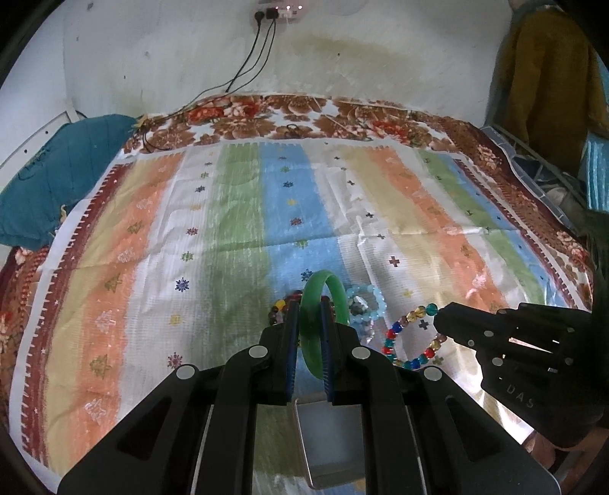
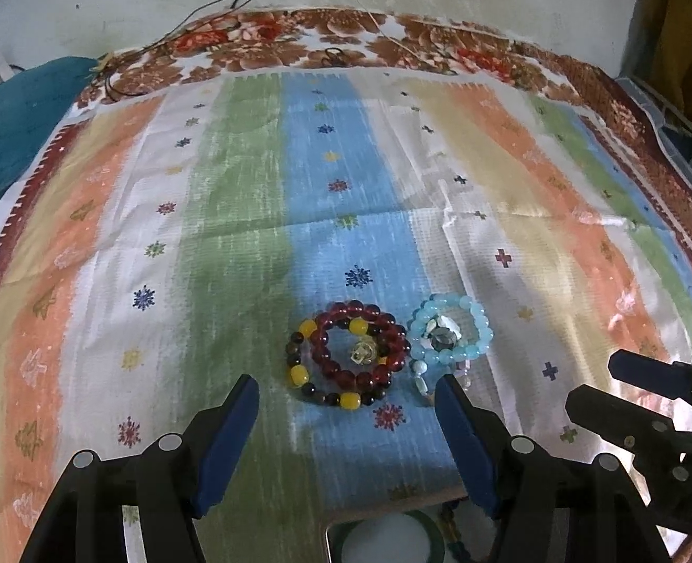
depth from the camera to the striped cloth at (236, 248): 28.0 cm
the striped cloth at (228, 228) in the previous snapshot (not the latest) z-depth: 39.1 cm
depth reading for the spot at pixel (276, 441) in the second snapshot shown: 19.0 cm
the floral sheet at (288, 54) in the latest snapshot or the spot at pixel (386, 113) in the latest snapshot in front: The spot at pixel (386, 113) in the latest snapshot
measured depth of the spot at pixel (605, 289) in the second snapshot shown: 28.5 cm
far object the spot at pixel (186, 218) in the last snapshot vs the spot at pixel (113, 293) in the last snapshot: The spot at pixel (186, 218) in the last snapshot
